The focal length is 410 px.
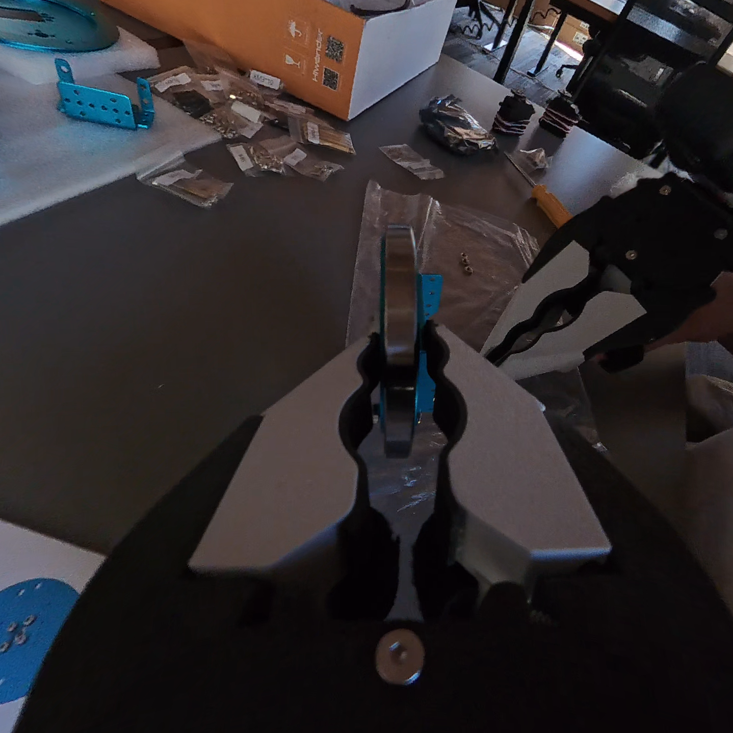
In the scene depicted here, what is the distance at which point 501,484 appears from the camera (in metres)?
0.075

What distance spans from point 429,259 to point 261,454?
11.00 inches

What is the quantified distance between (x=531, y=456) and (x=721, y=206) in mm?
224

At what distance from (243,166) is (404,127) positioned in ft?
0.720

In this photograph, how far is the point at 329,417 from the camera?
0.094 metres

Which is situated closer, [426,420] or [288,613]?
[288,613]

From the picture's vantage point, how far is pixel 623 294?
0.724ft

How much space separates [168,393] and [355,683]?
0.647 ft

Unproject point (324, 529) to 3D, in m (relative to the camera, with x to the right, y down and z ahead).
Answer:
(-0.006, 0.027, 0.069)

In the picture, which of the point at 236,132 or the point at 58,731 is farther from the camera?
the point at 236,132

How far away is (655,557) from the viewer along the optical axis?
0.060m

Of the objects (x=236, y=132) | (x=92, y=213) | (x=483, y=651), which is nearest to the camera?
(x=483, y=651)

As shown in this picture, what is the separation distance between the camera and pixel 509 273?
0.347 meters

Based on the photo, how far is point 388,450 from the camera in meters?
0.147

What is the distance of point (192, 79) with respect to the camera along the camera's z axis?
1.268 feet

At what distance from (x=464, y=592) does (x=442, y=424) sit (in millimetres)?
123

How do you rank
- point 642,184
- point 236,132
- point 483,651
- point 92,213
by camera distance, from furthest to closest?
1. point 236,132
2. point 92,213
3. point 642,184
4. point 483,651

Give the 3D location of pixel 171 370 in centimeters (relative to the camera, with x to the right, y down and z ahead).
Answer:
(-9.8, 0.2, 22.6)

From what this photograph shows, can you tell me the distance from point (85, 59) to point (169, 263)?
221 millimetres

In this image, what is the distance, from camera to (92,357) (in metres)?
0.222

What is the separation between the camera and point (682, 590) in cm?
5.5

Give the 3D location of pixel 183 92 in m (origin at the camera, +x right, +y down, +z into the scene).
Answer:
(-0.153, -0.236, 0.376)
